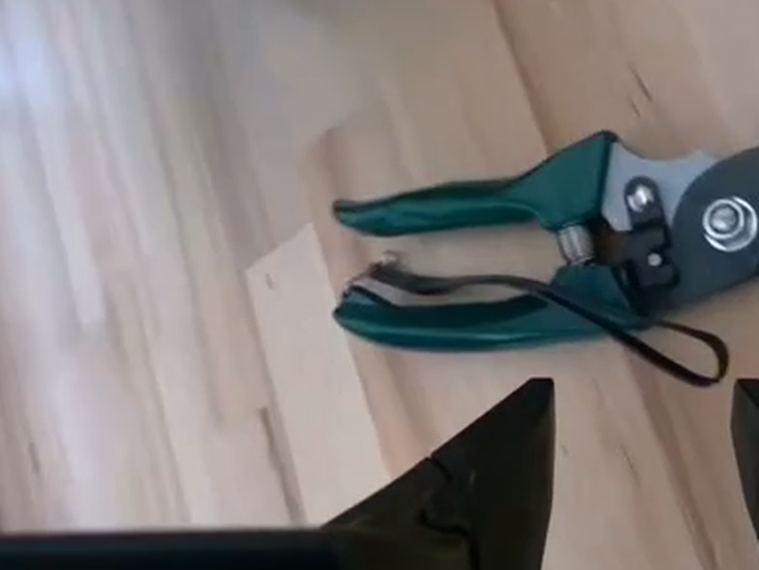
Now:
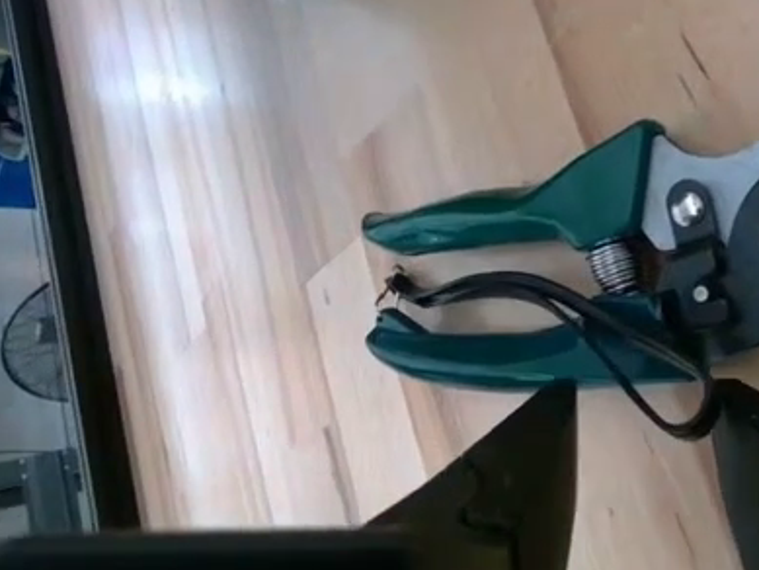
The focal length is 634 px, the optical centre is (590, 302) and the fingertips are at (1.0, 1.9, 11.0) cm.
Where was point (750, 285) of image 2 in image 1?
[688, 256]
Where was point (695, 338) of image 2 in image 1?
[645, 296]
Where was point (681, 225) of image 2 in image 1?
[636, 210]
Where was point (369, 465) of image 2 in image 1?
[311, 439]
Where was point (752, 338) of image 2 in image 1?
[688, 295]
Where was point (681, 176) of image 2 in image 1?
[635, 174]
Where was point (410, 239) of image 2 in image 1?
[387, 221]
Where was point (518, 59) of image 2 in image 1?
[485, 74]
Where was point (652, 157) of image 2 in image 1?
[611, 158]
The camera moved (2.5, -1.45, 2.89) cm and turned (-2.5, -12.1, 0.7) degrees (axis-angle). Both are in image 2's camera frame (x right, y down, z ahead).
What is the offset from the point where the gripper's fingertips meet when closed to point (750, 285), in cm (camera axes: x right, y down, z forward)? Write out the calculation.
In image 1: (688, 256)
Lens distortion: small
Without the rotation = (688, 256) rotated by (2.5, 12.1, -0.7) degrees = (832, 222)
Disparity in x = 832 - 750 = 82 px
Pixels from centre = 832 - 590 = 242 px
Depth = (focal length · move right - pixels from centre · move ahead) / disparity = (634 · 2.5 - 242 · 2.89) / 82 = (1585 - 699.38) / 82 = 885.62 / 82 = 10.8 cm
Right of the camera = (x - centre x) · depth / focal length = (750 - 590) · 10.8 / 634 = 2.7 cm
Down from the camera = (y - centre y) · depth / focal length = (285 - 302) · 10.8 / 634 = -0.3 cm
Offset = (right, down, depth) - fingertips = (2.7, -0.3, 10.8) - (1.0, 1.9, 11.0) = (1.7, -2.2, -0.2) cm
Between the fingers? no
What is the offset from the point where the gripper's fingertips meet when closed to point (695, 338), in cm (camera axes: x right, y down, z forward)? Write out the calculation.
In image 1: (645, 296)
Lens distortion: small
Without the rotation = (645, 296) rotated by (2.5, 12.1, -0.7) degrees = (784, 266)
Disparity in x = 784 - 695 = 89 px
Pixels from centre = 784 - 590 = 194 px
Depth = (focal length · move right - pixels from centre · move ahead) / disparity = (634 · 2.5 - 194 · 2.89) / 89 = (1585 - 560.66) / 89 = 1024.34 / 89 = 11.5 cm
Right of the camera = (x - centre x) · depth / focal length = (695 - 590) · 11.5 / 634 = 1.9 cm
Down from the camera = (y - centre y) · depth / focal length = (338 - 302) · 11.5 / 634 = 0.7 cm
Offset = (right, down, depth) - fingertips = (1.9, 0.7, 11.5) - (1.0, 1.9, 11.0) = (0.9, -1.2, 0.5) cm
Between the fingers? maybe
